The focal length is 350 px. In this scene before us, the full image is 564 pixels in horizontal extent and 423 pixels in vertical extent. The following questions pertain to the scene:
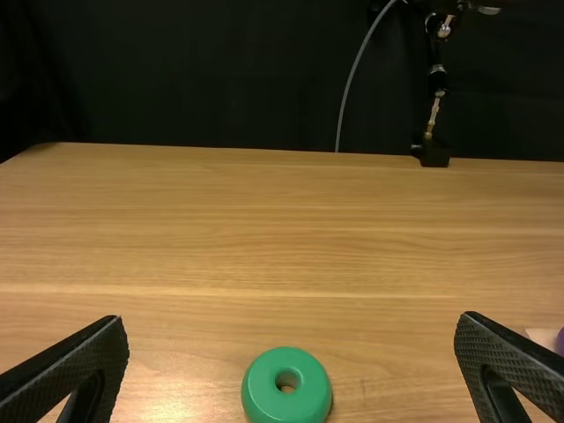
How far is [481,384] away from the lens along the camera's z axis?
2.74 inches

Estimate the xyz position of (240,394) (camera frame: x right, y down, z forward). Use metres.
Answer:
(-0.030, 0.123, 0.228)

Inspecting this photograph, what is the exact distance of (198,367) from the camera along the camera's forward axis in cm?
24.3

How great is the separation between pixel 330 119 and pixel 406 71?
164 millimetres

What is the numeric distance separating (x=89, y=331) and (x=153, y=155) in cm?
52.9

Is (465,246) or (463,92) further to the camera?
(463,92)

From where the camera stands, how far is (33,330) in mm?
262

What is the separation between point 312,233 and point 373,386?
18.7 centimetres

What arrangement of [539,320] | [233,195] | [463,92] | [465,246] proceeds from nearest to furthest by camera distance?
1. [539,320]
2. [465,246]
3. [233,195]
4. [463,92]

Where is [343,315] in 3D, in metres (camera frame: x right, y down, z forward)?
(0.049, 0.090, 0.291)

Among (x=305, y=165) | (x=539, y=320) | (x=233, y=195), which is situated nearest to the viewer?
(x=539, y=320)

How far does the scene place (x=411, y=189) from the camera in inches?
19.75

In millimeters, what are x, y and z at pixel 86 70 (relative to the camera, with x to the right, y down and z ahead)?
(-360, -253, 620)

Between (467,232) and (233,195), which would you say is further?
(233,195)

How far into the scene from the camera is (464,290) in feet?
1.065

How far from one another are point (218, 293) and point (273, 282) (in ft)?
0.170

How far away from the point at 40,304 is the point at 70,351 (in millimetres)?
276

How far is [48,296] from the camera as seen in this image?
0.292 m

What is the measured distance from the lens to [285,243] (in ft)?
1.233

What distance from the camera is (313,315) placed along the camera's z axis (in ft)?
0.954

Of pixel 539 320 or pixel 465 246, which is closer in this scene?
pixel 539 320

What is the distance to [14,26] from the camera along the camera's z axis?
546mm
